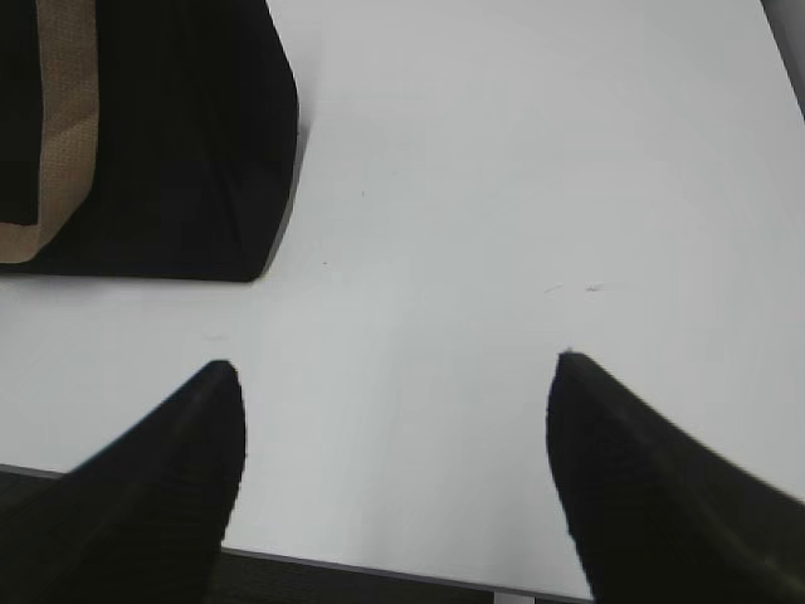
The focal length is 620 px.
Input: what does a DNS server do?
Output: Translates domain names into IP addresses
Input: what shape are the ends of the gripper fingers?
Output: They taper to blunt, rounded tips.
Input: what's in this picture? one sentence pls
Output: A mostly empty white tabletop with a black and tan fabric-looking item in the upper left corner and two dark gripper fingers at the bottom.
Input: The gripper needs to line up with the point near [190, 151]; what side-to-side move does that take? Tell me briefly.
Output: Should be 0.101 m to the left.
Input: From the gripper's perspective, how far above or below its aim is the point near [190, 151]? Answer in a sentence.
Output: Move 0.002 m up.
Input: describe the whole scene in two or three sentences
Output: The camera looks down at a white table surface that is mostly bare, with a few small dark marks on it. A black item with a tan woven-looking part sits at the upper left, cut off by the frame. Two dark, blurry gripper fingers reach in from the bottom, and the table's near edge is visible below.
